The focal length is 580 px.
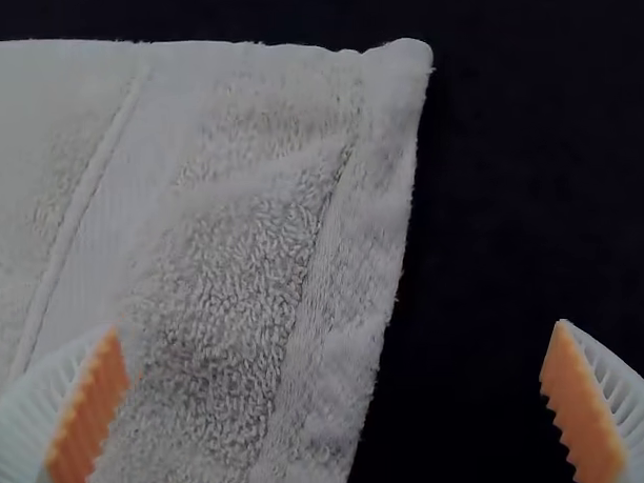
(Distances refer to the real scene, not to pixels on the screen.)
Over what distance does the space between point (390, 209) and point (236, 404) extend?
0.205ft

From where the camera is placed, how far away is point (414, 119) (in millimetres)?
157

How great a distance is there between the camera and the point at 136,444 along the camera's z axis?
0.433 ft

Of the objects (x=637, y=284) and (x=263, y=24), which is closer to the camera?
(x=637, y=284)

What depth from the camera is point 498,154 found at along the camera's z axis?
15.4cm

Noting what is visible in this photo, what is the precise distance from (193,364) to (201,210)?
0.137 feet

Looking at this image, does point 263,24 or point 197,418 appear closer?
point 197,418

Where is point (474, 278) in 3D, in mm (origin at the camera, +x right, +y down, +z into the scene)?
(38, 9, 141)

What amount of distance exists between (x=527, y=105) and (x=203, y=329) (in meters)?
0.112

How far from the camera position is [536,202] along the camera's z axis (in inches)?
5.76

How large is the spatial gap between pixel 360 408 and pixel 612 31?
153 millimetres

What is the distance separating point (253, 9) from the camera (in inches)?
7.60

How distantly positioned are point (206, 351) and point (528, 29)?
14.3 centimetres

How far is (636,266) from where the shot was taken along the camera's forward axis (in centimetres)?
13.4

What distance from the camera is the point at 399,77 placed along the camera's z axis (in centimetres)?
16.2

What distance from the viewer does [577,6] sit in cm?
17.5

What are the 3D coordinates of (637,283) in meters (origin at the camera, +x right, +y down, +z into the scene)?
(0.083, 0.011, 0.132)

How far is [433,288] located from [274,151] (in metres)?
0.058

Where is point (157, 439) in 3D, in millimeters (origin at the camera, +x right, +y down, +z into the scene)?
(-41, 49, 133)

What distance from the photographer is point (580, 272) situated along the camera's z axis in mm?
136
